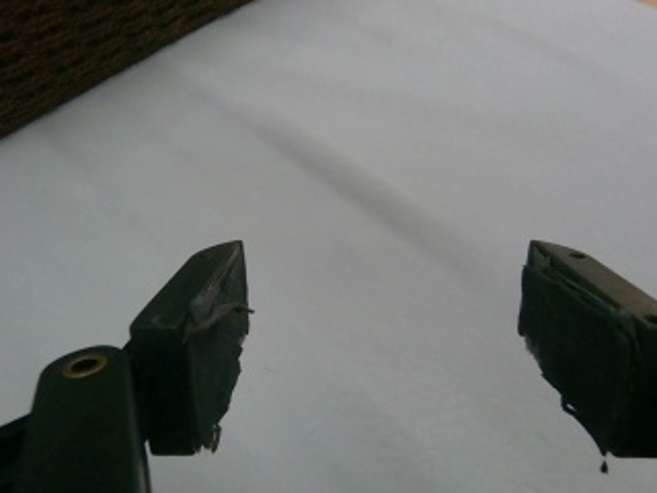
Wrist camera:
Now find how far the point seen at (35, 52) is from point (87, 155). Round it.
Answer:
Approximately 7 centimeters.
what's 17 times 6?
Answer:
it's 102
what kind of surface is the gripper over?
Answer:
a plain, pale white surface
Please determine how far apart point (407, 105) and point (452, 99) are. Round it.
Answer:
Approximately 3 centimeters.
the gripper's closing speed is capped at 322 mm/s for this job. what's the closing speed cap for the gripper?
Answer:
it's capped at 322 mm/s.
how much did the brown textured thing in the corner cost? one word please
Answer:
unknown
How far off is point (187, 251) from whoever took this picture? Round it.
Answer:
Approximately 24 centimeters.
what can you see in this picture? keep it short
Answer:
two dark gripper fingers, a pale surface, a brown textured item
